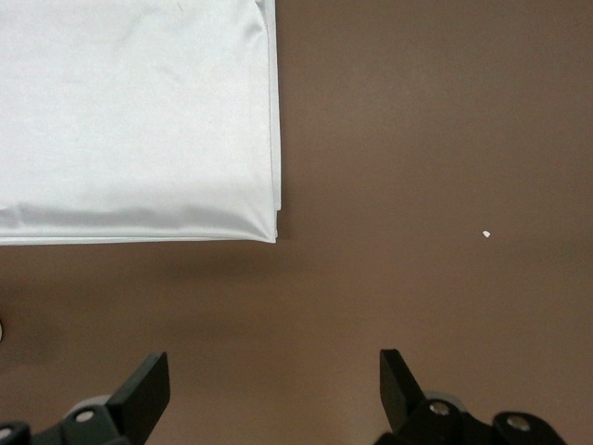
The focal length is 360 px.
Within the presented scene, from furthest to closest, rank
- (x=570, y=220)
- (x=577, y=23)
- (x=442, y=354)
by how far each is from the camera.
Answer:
1. (x=442, y=354)
2. (x=570, y=220)
3. (x=577, y=23)

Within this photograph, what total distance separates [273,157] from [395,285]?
0.799 ft

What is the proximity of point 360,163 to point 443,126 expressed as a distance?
0.113 metres

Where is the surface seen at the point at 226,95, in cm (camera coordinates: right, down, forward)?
(-9.0, -16.1, 44.5)

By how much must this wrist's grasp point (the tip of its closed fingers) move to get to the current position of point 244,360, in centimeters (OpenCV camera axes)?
(-7.1, 14.5, 37.4)

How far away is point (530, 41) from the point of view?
42.8 centimetres

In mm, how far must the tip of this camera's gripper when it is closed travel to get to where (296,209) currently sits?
329

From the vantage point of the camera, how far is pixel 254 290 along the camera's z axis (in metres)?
0.511

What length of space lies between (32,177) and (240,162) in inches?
10.98

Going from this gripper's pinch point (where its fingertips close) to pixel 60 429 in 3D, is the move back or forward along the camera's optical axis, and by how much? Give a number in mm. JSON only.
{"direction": "back", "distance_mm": 66}

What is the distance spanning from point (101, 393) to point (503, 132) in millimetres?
696

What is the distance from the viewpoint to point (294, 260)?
50.0 centimetres

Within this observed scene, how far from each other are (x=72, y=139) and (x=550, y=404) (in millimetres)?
783

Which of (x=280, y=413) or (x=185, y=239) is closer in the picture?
(x=185, y=239)

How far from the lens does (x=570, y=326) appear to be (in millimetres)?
511

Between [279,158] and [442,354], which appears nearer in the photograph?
[279,158]

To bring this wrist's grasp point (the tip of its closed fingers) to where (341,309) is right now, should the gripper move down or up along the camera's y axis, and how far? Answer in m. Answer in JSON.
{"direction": "down", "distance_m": 0.062}

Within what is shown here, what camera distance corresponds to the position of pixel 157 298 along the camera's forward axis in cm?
51.8

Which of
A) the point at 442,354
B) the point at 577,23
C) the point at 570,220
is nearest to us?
the point at 577,23

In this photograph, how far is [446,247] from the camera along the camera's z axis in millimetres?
489

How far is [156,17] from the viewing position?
0.427 m

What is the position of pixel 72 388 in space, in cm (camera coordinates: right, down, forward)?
(-35.4, 25.9, 55.7)

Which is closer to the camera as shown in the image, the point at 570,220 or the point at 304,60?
the point at 304,60

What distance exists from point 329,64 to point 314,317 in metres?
0.341

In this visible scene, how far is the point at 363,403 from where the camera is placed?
549 millimetres

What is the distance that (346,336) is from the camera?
20.63 inches

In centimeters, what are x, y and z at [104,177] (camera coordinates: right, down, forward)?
(-25.6, -6.1, 46.9)
